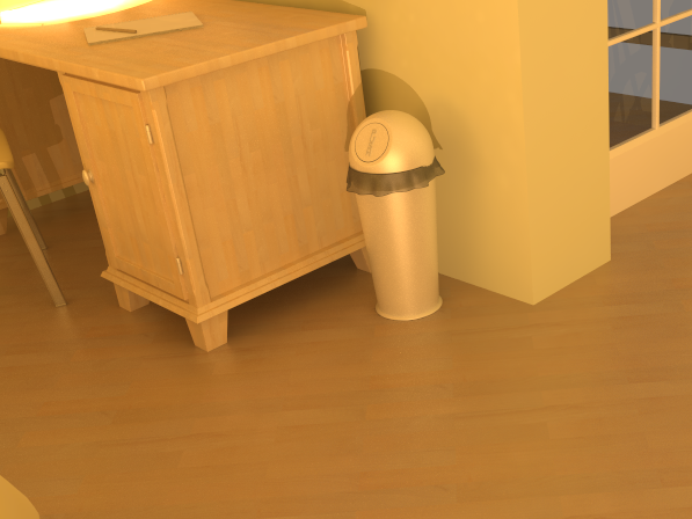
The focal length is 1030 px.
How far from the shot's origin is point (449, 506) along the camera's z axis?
6.45 ft

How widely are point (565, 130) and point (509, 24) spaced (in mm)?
334

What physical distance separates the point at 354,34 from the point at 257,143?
40 cm

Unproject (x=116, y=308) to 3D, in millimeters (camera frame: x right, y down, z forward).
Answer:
(-652, 143, 3009)

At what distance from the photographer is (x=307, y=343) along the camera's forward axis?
2663 mm

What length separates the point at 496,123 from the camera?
256 cm

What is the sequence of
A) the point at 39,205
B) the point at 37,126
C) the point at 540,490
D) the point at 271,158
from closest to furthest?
1. the point at 540,490
2. the point at 271,158
3. the point at 37,126
4. the point at 39,205

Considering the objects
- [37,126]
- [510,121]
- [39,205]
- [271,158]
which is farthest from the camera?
[39,205]

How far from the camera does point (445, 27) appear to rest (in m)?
2.58

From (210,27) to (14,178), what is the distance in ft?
3.15

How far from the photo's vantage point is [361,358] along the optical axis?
2.55 meters

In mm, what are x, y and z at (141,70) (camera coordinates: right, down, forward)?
(-466, -434, 2458)

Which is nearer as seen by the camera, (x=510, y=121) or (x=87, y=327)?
(x=510, y=121)

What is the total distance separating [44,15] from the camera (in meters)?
3.30

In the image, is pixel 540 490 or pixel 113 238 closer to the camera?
pixel 540 490

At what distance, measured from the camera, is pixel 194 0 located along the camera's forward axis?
3254mm

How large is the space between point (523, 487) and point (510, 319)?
2.35 ft

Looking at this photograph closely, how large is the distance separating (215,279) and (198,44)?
59 cm

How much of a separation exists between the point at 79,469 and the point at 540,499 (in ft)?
3.31

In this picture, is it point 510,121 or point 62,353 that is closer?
point 510,121

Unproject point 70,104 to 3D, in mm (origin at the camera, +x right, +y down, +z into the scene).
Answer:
(-701, -392, 2742)

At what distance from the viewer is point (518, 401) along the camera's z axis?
228cm

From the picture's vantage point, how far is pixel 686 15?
3.18 meters
